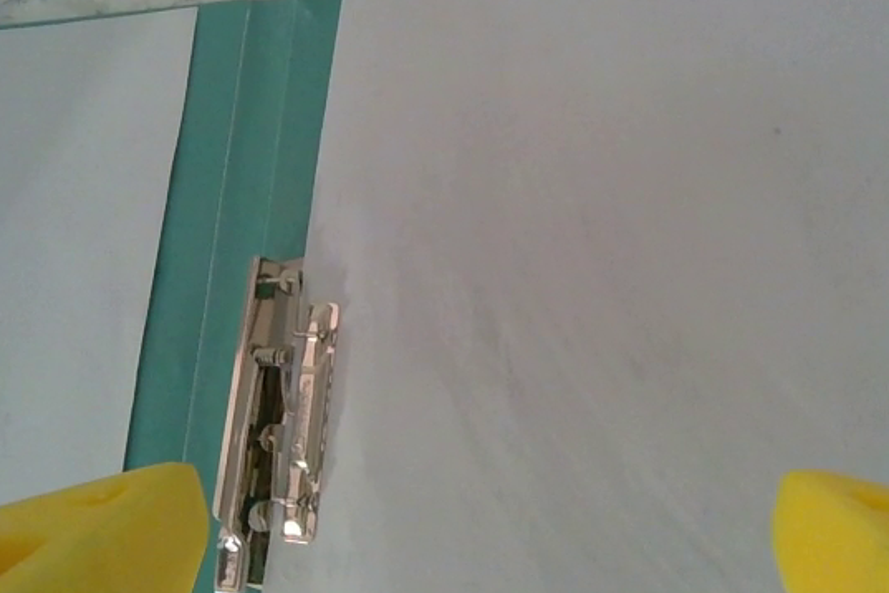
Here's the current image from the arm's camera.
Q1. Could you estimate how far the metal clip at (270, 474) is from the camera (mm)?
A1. 196 millimeters.

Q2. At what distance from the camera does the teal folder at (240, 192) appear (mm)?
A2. 228 millimeters.

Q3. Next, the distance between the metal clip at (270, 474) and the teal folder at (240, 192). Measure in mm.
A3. 96 millimeters.

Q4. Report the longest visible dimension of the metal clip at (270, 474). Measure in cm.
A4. 9.8 centimeters.

